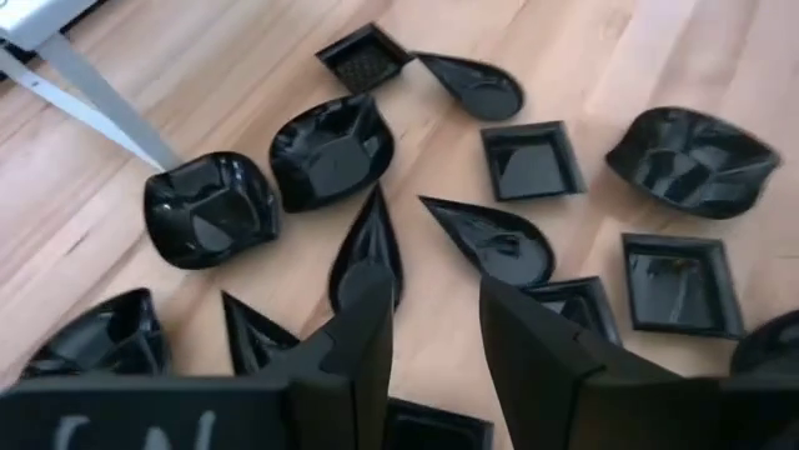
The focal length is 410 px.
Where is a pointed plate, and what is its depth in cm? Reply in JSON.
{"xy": [501, 241], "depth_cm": 26.6}
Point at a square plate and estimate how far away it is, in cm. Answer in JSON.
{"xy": [683, 301], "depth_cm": 25.0}
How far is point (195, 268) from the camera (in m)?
0.263
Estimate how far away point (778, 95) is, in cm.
31.8
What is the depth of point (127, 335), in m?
0.245
